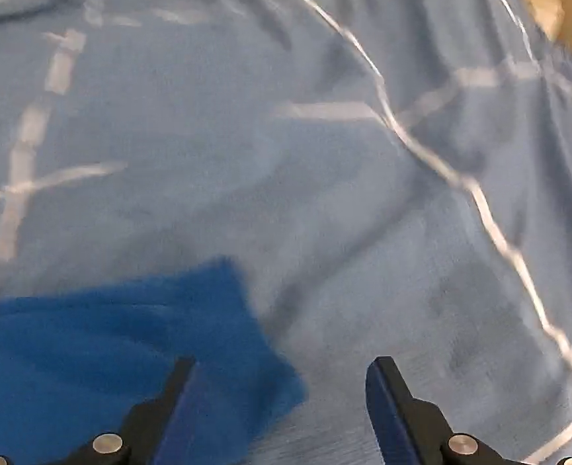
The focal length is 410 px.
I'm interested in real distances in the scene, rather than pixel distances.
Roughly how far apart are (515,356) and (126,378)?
0.636 ft

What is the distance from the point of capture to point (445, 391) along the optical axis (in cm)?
17.8

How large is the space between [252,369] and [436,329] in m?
0.098

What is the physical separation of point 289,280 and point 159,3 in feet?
1.600

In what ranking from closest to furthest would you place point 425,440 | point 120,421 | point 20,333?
point 425,440
point 120,421
point 20,333

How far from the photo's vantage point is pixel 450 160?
28.4 centimetres

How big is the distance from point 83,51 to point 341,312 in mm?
385

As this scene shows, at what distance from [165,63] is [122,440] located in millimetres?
376

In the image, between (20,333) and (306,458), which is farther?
(20,333)

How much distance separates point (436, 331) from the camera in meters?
0.201

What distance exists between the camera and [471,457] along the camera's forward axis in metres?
0.066

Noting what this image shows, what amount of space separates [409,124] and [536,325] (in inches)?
8.48

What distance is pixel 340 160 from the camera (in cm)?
28.6

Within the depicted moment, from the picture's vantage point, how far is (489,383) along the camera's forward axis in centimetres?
17.5

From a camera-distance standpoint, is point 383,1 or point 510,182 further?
point 383,1

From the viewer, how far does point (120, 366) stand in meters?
0.175

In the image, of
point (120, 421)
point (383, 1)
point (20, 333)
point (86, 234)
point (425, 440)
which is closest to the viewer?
point (425, 440)

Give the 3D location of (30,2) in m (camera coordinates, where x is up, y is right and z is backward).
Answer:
(0.381, -0.414, -0.489)

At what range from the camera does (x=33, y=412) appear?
0.155 metres

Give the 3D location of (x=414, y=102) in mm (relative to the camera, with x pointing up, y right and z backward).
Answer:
(125, 123, -362)

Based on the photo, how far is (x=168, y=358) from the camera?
179mm

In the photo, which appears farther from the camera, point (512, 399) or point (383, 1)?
point (383, 1)

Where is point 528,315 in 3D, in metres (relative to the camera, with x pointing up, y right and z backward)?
(-0.044, 0.133, -0.192)
